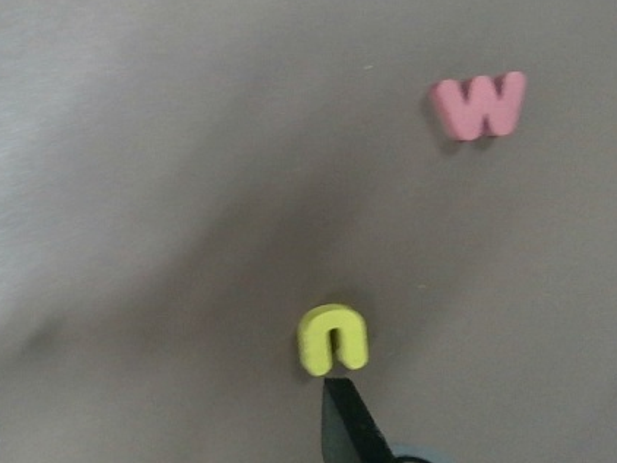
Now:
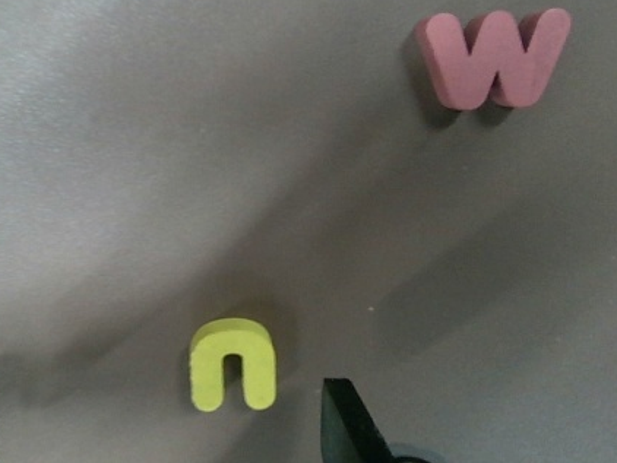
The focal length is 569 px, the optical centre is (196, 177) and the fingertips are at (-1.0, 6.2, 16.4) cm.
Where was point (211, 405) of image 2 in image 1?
[322, 368]
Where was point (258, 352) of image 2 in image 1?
[351, 326]
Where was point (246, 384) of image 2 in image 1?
[345, 351]
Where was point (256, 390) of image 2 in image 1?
[353, 354]
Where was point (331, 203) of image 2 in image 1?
[386, 212]
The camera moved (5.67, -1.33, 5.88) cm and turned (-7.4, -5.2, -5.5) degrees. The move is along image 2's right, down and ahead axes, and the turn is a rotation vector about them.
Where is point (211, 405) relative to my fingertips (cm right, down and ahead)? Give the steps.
In image 1: (322, 368)
Lens distortion: small
Corrected for the turn = (322, 368) rotated by (7.4, 5.2, 5.5) degrees = (356, 306)
Shift in x = 356 - 211 = 145 px
Pixels from centre = 356 - 196 = 160 px
Depth = (focal length × move right - pixels from centre × move ahead) / shift = (569 × 5.67 - 160 × 5.88) / 145 = (3226.23 - 940.8) / 145 = 2285.43 / 145 = 15.8 cm
Right of the camera = (x - centre x) × depth / focal length = (211 - 196) × 15.8 / 569 = 0.4 cm
Down from the camera = (y - centre y) × depth / focal length = (405 - 177) × 15.8 / 569 = 6.3 cm
From the fingertips = (right, down, depth) - fingertips = (0.4, 6.3, 15.8) - (-1.0, 6.2, 16.4) = (1.4, 0.1, -0.6) cm
Between the fingers? yes
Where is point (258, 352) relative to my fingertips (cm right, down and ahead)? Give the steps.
In image 1: (351, 326)
Lens distortion: small
Corrected for the turn = (351, 326) rotated by (7.4, 5.2, 5.5) degrees = (391, 269)
Shift in x = 391 - 258 = 133 px
Pixels from centre = 391 - 196 = 195 px
Depth = (focal length × move right - pixels from centre × move ahead) / shift = (569 × 5.67 - 195 × 5.88) / 133 = (3226.23 - 1146.6) / 133 = 2079.63 / 133 = 15.6 cm
Right of the camera = (x - centre x) × depth / focal length = (258 - 196) × 15.6 / 569 = 1.7 cm
Down from the camera = (y - centre y) × depth / focal length = (352 - 177) × 15.6 / 569 = 4.8 cm
From the fingertips = (right, down, depth) - fingertips = (1.7, 4.8, 15.6) - (-1.0, 6.2, 16.4) = (2.7, -1.4, -0.8) cm
Between the fingers? maybe
